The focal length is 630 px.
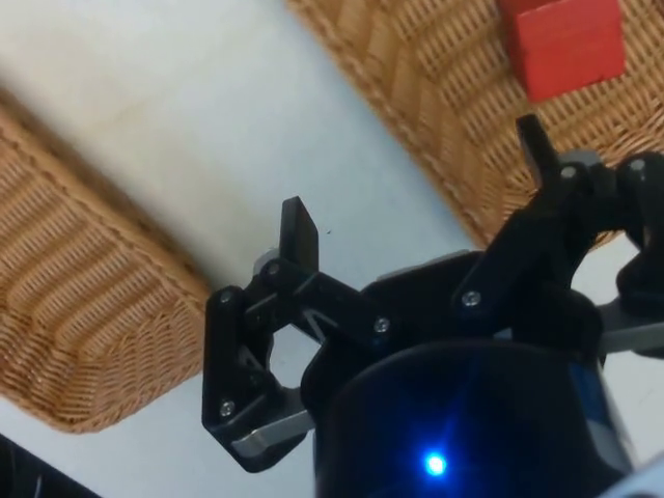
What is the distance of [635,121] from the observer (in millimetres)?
393

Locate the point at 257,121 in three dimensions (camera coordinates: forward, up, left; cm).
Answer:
(42.4, 9.3, 5.1)

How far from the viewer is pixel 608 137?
40.0 cm

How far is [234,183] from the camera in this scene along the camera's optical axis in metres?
0.452

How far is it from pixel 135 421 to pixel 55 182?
0.303 meters

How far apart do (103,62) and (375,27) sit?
17.7 cm

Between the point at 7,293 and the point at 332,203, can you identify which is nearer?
the point at 332,203

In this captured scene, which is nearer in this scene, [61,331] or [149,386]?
[149,386]

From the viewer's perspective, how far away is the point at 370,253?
0.484m

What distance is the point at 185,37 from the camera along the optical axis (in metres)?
0.393

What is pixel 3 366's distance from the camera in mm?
496

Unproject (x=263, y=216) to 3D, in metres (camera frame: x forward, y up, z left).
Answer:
(0.467, 0.033, 0.053)

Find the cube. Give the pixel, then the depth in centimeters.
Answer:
(565, 40), 31.9 centimeters

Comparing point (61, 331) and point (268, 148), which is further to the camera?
point (61, 331)

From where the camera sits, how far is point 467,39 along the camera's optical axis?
0.375m

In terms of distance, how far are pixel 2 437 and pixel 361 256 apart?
1.380 feet

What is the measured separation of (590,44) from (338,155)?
17.6 centimetres

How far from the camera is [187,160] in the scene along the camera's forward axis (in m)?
0.443
